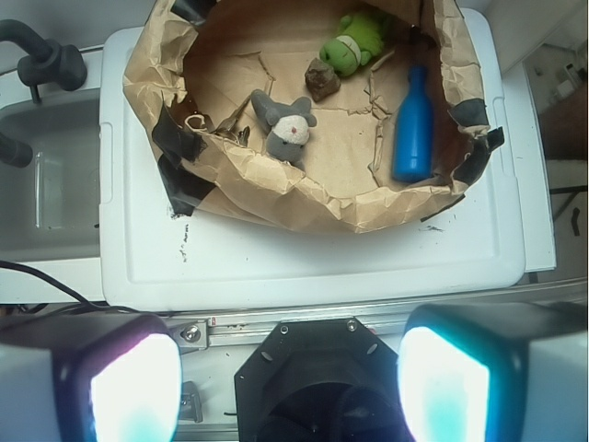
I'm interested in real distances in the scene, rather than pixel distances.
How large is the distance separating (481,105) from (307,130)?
13.0 centimetres

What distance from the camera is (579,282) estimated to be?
11.02 inches

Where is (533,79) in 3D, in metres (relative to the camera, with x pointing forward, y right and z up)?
(0.294, 0.271, 0.156)

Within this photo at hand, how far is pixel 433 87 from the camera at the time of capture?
10.87 inches

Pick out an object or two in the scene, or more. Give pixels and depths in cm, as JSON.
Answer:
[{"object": "green toy", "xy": [354, 44], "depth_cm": 27.0}, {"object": "white tray", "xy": [304, 253], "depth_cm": 28.7}, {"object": "rock", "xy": [321, 80], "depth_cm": 27.6}]

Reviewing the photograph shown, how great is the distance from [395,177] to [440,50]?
0.361 feet

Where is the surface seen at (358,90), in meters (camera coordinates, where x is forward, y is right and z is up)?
(0.298, 0.078, 0.134)

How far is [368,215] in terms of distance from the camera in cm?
19.6

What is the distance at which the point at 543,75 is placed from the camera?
0.967 ft

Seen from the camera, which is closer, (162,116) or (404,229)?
(162,116)

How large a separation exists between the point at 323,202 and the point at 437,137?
158 mm

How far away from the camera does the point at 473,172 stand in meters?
0.19

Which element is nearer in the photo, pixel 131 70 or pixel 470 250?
pixel 131 70

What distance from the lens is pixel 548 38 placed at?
0.22 metres

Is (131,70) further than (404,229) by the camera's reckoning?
No

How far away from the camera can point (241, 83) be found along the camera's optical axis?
299 millimetres

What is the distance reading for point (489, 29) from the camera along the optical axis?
29.0cm

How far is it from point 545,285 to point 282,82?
33.2cm
